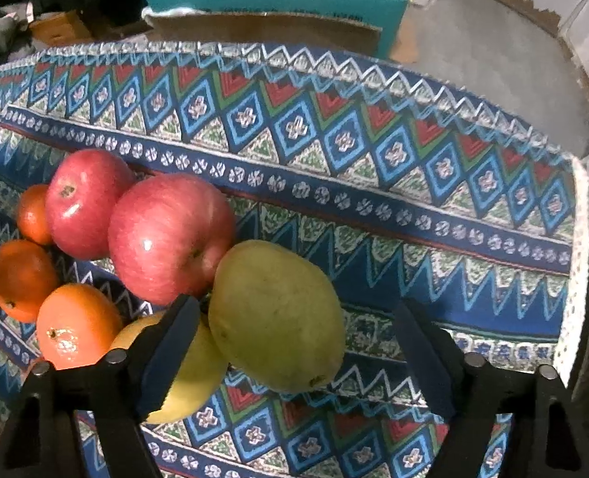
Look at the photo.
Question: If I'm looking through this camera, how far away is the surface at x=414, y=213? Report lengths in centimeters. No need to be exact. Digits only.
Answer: 18

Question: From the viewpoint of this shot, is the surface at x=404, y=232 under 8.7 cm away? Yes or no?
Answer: No

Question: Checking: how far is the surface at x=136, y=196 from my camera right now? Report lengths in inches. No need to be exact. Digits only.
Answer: 5

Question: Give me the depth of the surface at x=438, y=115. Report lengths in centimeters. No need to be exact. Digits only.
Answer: 17

